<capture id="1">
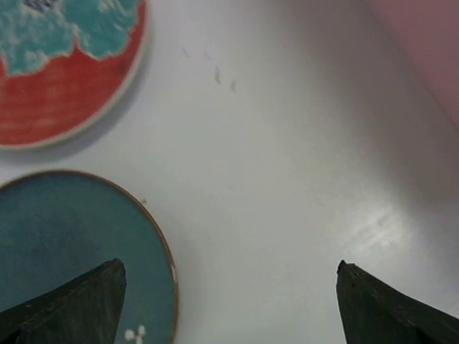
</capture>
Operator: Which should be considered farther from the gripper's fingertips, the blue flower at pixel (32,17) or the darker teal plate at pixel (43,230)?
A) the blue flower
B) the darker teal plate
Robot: A) the blue flower
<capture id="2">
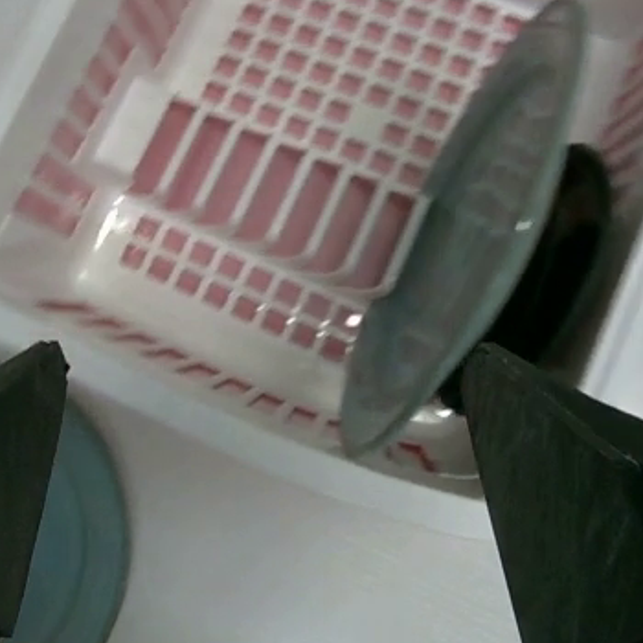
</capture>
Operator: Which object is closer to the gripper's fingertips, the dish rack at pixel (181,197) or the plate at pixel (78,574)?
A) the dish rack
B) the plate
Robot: A) the dish rack
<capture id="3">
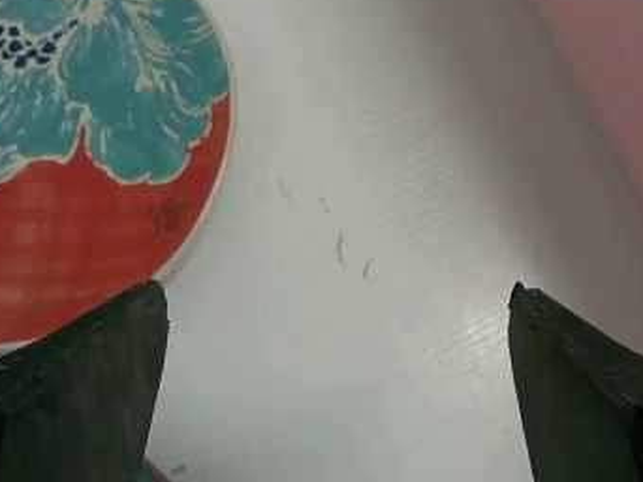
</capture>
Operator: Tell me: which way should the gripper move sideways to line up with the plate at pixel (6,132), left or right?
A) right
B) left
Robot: B) left
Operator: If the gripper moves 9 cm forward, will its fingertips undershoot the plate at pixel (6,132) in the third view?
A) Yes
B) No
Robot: A) Yes
